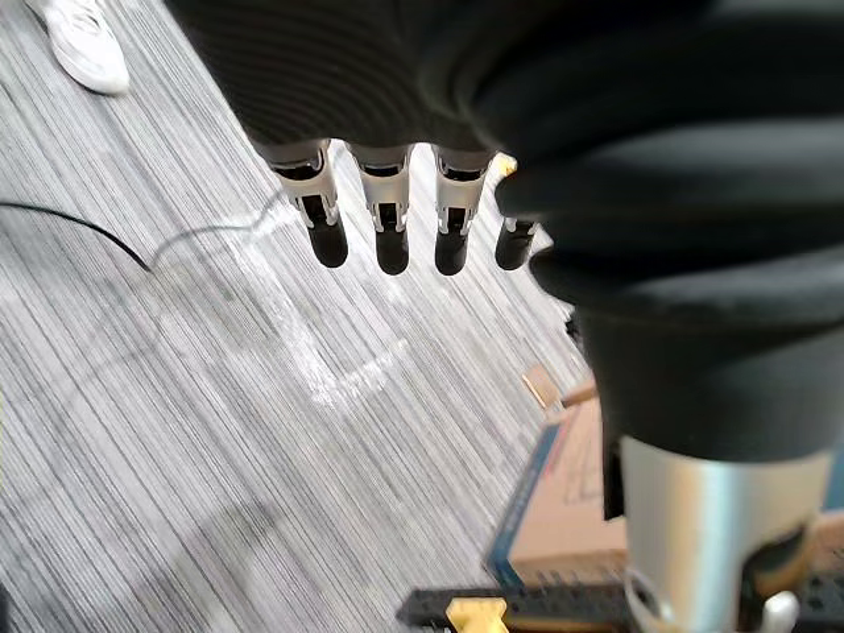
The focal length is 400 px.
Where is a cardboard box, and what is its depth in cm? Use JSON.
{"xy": [567, 501], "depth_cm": 72.7}
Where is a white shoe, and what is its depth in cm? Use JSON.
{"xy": [87, 46], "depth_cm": 64.6}
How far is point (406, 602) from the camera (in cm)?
61.8
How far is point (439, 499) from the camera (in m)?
0.759
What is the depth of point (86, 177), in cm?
60.8
